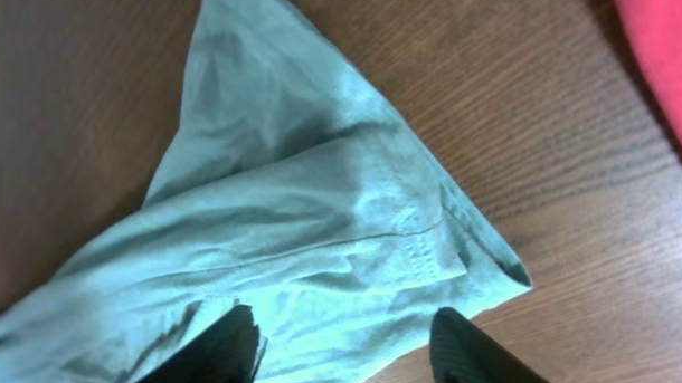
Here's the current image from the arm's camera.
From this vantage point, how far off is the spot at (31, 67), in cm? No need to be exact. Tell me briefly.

Its depth is about 22 cm.

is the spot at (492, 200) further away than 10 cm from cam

yes

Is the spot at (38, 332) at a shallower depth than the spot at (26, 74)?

no

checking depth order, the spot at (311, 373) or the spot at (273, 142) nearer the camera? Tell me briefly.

Looks like the spot at (273, 142).

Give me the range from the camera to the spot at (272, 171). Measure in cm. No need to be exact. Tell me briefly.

The camera is 17 cm from the spot at (272, 171).

